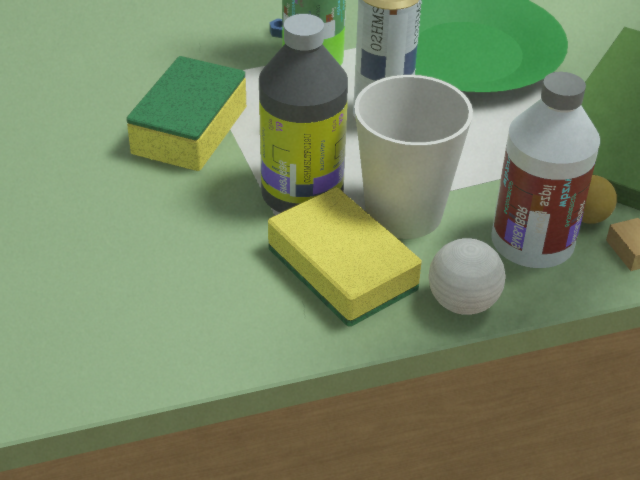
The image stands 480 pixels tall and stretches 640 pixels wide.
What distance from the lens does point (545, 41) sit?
42.61 inches

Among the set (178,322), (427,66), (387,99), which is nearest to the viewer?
(178,322)

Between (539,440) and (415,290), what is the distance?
97.5cm

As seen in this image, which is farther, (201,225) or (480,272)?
(201,225)

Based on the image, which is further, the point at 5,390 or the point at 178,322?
the point at 178,322

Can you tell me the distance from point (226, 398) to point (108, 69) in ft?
1.385

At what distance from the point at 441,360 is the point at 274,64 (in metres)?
0.257

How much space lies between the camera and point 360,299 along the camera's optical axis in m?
0.804

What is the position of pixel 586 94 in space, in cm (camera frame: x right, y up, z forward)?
(24.4, 13.3, 100.8)

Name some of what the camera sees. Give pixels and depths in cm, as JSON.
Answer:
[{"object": "sponge", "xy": [344, 256], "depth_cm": 82.8}, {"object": "plate", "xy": [488, 43], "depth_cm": 109.6}]

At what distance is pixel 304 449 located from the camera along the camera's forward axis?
1.718 meters

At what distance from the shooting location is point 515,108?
1.024 meters

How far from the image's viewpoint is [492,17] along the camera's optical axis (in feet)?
3.688

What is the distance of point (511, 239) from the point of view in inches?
33.89

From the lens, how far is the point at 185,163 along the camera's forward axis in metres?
0.945

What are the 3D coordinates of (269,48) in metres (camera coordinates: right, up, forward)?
(-0.050, 0.190, 1.091)

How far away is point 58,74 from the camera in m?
1.052

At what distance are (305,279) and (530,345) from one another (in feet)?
0.586
